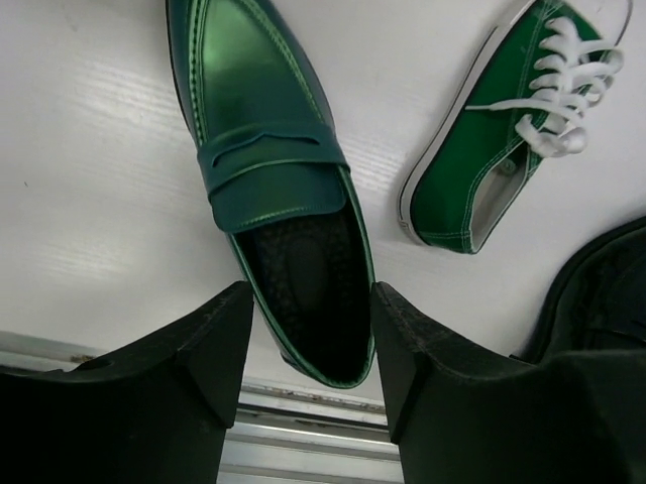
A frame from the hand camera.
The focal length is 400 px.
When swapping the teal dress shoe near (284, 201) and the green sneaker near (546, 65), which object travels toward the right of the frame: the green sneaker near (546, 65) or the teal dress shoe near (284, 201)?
The teal dress shoe

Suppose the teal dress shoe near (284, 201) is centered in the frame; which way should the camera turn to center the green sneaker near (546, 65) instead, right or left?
Right

